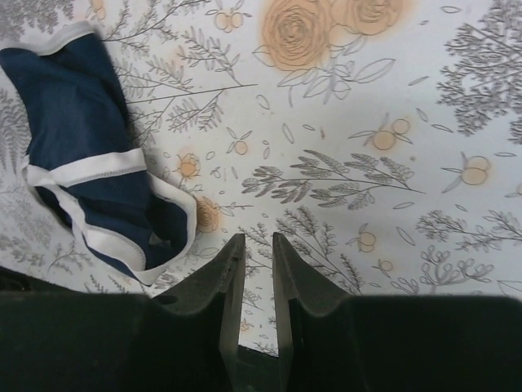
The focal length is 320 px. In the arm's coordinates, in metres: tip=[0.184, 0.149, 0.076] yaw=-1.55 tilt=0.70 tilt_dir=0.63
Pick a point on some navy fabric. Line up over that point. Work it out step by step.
Navy fabric: at (69, 90)
Where the gripper would land: (304, 201)
Offset right in the image ≈ -0.166 m
Offset up in the image ≈ 0.069 m
Image right, in the arm's axes = (cos(yaw), sin(yaw)) = (cos(-1.55), sin(-1.55)) = (0.021, -1.000)
Image up, in the arm's axes = (-sin(yaw), cos(yaw)) = (1.000, 0.021)
Move = offset right × image right + offset up × image up = -0.166 × (0.021, -1.000) + 0.069 × (1.000, 0.021) = (0.066, 0.167) m
New position = tip + move = (0.184, 0.149) + (0.066, 0.167) = (0.250, 0.316) m
Length of the move = √(0.066² + 0.167²) = 0.180 m
Lined up already (within 0.02 m)? 0.180 ≥ 0.02, so no
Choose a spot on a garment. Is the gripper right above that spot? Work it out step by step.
Garment: at (82, 167)
Where the gripper would land: (304, 201)
Offset right in the image ≈ -0.137 m
Offset up in the image ≈ 0.020 m
Image right, in the arm's axes = (cos(yaw), sin(yaw)) = (cos(-1.55), sin(-1.55)) = (0.021, -1.000)
Image up, in the arm's axes = (-sin(yaw), cos(yaw)) = (1.000, 0.021)
Move = offset right × image right + offset up × image up = -0.137 × (0.021, -1.000) + 0.020 × (1.000, 0.021) = (0.017, 0.137) m
New position = tip + move = (0.184, 0.149) + (0.017, 0.137) = (0.201, 0.286) m
Length of the move = √(0.017² + 0.137²) = 0.138 m
Lined up (within 0.02 m)? 0.138 ≥ 0.02, so no
